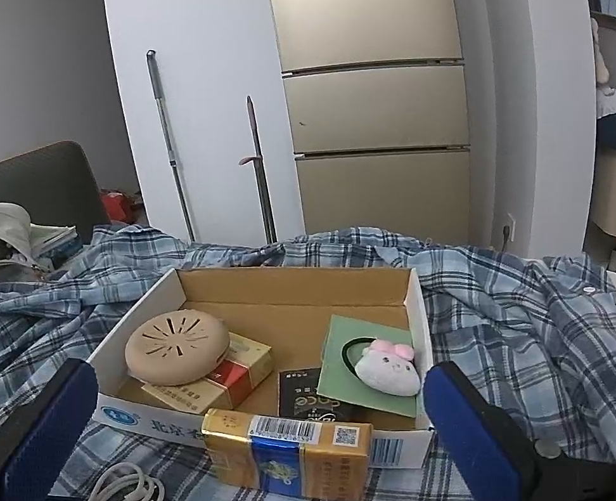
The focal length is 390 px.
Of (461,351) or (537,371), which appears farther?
(461,351)

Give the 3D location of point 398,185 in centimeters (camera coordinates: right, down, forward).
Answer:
(27.1, -19.0, 112.0)

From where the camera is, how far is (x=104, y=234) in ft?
1.69

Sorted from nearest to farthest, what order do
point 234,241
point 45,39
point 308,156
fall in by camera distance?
1. point 308,156
2. point 234,241
3. point 45,39

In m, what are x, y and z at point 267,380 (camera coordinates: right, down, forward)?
(-0.030, 0.100, 0.286)

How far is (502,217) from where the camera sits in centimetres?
149.2

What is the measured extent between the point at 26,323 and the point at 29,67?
2.91m

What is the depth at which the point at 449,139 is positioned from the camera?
1.03 meters

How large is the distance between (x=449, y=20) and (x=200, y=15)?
3.550 feet

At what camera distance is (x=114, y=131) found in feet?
10.33

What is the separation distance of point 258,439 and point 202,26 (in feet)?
5.61

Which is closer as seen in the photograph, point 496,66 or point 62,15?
point 496,66

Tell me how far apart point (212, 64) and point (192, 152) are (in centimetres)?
42.5

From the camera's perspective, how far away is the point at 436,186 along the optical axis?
110.0 cm

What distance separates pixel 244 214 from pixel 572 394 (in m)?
1.69

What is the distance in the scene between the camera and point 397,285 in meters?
0.35

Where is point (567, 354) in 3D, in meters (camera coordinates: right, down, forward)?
(0.194, 0.075, 0.234)

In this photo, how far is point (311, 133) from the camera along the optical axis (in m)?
1.10

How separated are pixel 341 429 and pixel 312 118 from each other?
40.05 inches

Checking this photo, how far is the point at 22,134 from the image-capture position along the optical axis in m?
2.18

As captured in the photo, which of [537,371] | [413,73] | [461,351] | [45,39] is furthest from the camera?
[45,39]

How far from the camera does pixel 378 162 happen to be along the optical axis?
1103 millimetres

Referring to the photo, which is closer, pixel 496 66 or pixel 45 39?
pixel 496 66
